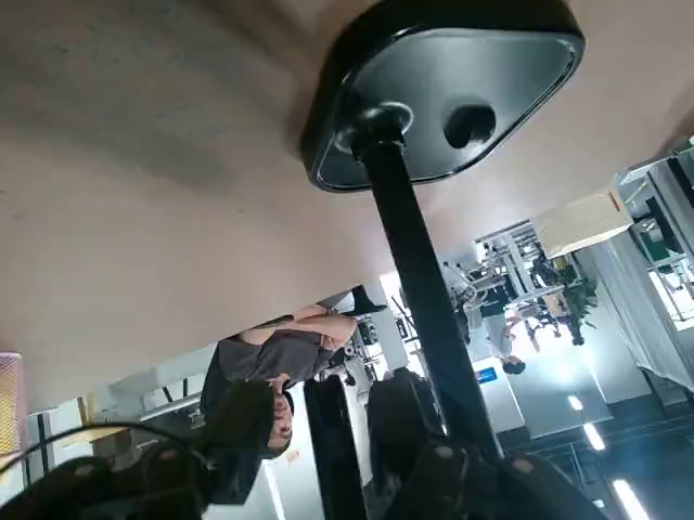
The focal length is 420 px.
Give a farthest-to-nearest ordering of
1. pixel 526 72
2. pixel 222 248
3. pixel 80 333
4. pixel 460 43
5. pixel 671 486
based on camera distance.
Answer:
pixel 671 486
pixel 80 333
pixel 222 248
pixel 526 72
pixel 460 43

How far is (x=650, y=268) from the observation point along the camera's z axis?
481.2 centimetres

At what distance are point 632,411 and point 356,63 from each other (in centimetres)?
668.9

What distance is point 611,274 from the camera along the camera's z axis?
5547 mm

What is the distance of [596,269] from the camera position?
19.205 feet

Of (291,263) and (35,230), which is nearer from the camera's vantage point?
(35,230)

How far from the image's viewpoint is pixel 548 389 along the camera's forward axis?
18.798 ft

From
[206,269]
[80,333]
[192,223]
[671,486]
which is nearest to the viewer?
[192,223]

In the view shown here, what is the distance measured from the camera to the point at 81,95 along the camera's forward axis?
5.83 inches

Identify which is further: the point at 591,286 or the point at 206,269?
the point at 591,286

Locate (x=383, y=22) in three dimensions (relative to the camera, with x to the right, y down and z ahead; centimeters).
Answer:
(1.2, -8.8, 15.1)

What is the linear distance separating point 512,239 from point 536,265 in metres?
0.864

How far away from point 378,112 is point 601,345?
6.558 metres

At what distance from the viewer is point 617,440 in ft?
17.325

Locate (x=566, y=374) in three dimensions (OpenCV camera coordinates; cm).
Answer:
(295.8, 150.5, 570.1)

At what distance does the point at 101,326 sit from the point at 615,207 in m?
2.111

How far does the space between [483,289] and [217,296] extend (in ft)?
16.258

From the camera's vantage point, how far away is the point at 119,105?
0.158m

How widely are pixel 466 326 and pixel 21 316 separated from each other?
5.752 meters

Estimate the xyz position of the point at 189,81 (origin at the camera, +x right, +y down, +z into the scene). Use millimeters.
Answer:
(-61, -69, 158)

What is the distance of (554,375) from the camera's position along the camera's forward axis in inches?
225.52

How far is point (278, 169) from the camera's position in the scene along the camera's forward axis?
24.1 cm
